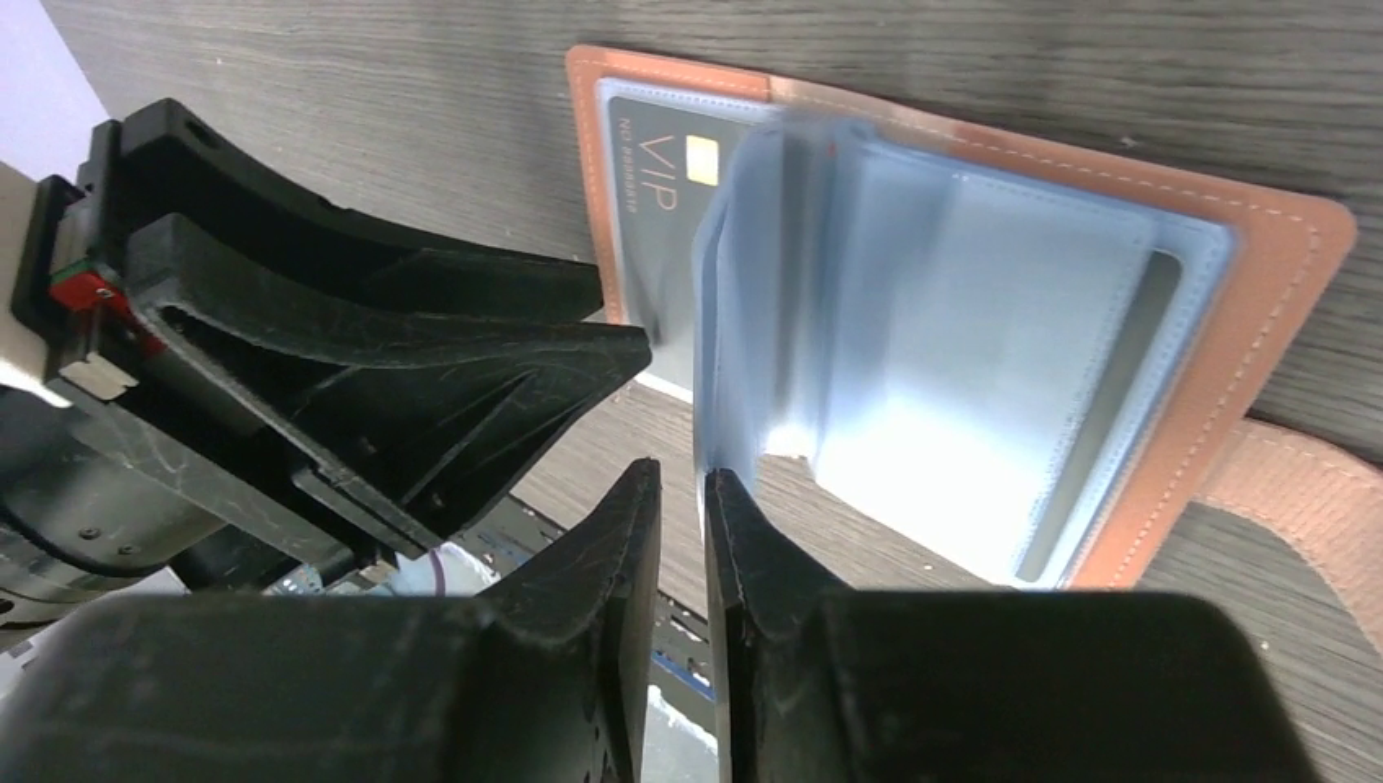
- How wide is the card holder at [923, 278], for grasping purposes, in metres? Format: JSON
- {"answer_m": 0.089}
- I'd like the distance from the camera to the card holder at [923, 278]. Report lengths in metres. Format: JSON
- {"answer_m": 0.140}
